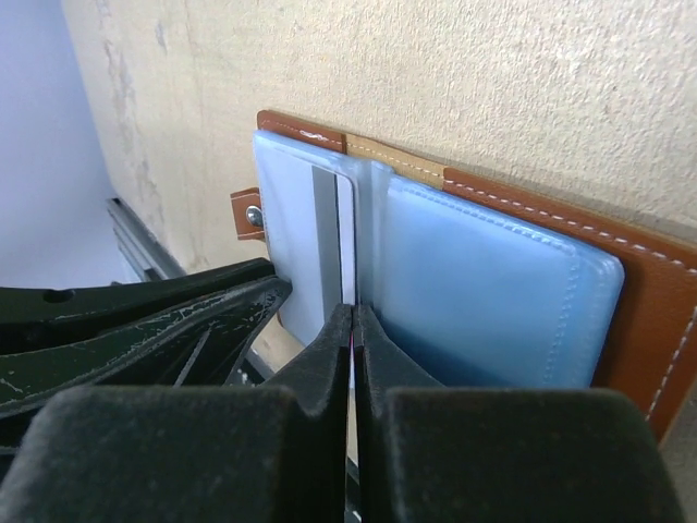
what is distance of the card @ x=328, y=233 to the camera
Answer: around 14.6 centimeters
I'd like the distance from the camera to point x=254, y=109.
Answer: around 17.7 centimeters
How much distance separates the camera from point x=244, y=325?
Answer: around 17.4 centimeters
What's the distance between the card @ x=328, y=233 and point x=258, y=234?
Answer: around 5.8 centimeters
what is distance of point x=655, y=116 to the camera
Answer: around 6.8 centimeters
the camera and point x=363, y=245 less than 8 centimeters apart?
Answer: no
